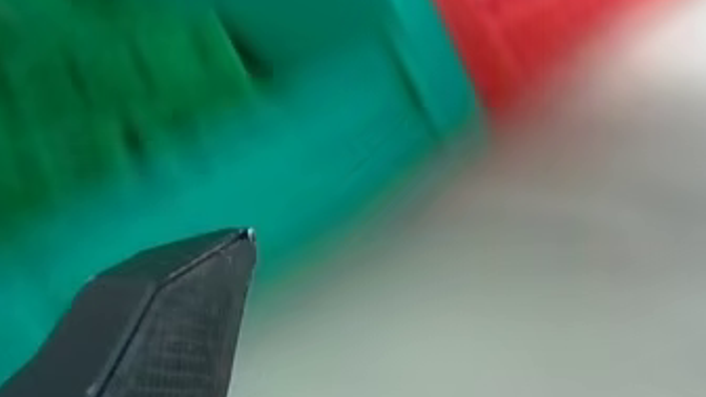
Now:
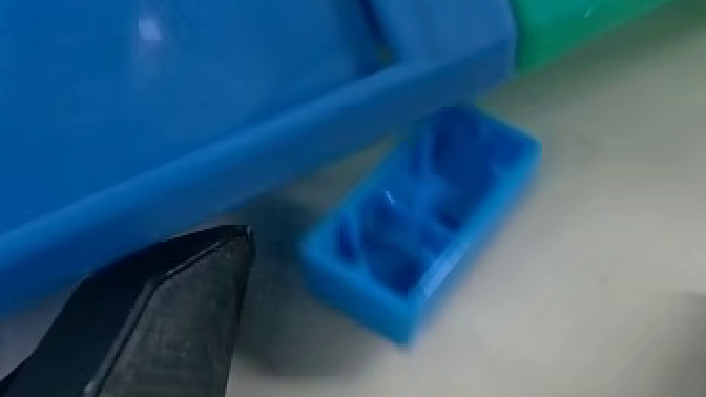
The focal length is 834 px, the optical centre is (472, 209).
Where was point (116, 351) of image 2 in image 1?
on the gripper
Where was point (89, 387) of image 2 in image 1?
on the gripper
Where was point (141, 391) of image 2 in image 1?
on the gripper
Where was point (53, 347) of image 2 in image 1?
on the gripper
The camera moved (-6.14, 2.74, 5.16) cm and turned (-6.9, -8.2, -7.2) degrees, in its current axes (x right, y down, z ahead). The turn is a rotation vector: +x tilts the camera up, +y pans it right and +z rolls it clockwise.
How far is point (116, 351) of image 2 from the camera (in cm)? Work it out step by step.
In image 1: it moves with the camera, so can't triangulate
Depth ~ 6.6 cm
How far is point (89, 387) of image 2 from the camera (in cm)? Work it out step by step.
In image 1: it moves with the camera, so can't triangulate
Depth ~ 6.2 cm
